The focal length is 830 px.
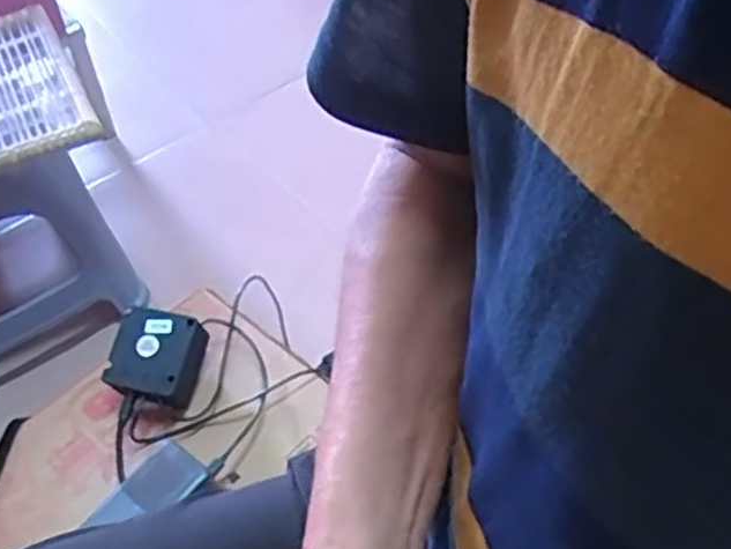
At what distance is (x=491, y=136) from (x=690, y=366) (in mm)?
101

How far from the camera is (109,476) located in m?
0.72

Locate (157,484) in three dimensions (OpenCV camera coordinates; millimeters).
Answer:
(-164, 166, 643)

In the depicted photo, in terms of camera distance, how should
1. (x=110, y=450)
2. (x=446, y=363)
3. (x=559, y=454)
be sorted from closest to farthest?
(x=559, y=454)
(x=446, y=363)
(x=110, y=450)

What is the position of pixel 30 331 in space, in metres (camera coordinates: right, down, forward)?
(-0.430, 0.073, 1.037)

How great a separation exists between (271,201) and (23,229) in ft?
1.35

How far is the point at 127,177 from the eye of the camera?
1.31 metres

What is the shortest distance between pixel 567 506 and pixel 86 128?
0.77 m

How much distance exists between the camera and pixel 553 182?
0.25 m

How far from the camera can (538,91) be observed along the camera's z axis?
0.25m

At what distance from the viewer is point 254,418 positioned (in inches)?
28.55

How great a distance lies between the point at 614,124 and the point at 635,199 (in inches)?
0.81

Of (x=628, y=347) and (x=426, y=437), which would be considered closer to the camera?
(x=628, y=347)

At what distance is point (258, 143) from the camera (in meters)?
1.41

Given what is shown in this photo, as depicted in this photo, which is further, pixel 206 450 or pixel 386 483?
pixel 206 450

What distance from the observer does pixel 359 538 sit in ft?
1.06

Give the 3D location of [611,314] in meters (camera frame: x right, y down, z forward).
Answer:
(0.070, 0.012, 0.242)

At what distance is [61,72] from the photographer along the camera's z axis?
3.138ft

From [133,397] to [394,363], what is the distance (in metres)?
0.43

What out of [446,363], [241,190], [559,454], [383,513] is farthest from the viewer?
[241,190]

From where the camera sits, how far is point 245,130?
1.40 meters

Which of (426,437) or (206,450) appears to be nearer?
(426,437)
